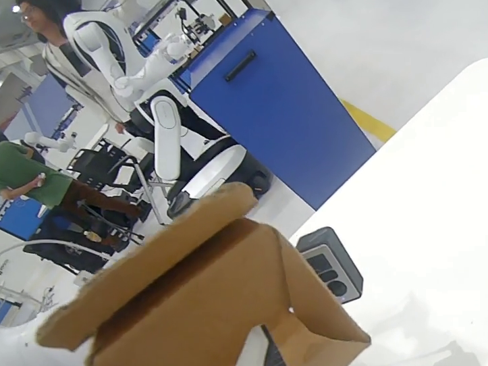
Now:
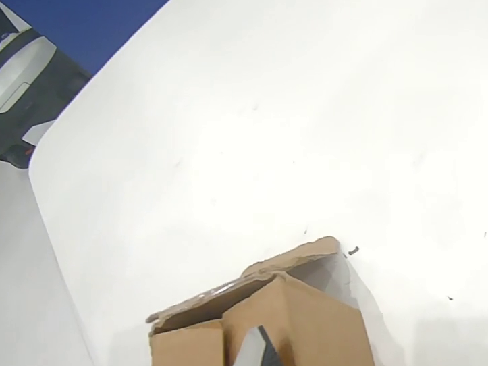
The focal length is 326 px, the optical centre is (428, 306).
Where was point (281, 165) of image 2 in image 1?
[451, 279]
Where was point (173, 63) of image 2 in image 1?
[374, 206]
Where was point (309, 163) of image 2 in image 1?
[469, 280]
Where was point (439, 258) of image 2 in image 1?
out of view
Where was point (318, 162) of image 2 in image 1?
[475, 279]
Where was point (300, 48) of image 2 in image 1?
[459, 204]
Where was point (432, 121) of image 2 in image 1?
out of view
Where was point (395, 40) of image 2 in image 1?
out of view
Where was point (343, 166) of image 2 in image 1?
out of view
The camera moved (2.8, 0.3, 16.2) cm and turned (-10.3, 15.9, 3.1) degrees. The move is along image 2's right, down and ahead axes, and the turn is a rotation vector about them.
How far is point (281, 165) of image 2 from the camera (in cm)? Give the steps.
In image 1: (451, 279)
Lens distortion: too large to triangulate
Depth: about 25.6 cm
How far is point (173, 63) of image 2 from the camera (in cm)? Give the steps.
In image 1: (374, 206)
Lens distortion: too large to triangulate
Depth: about 32.6 cm
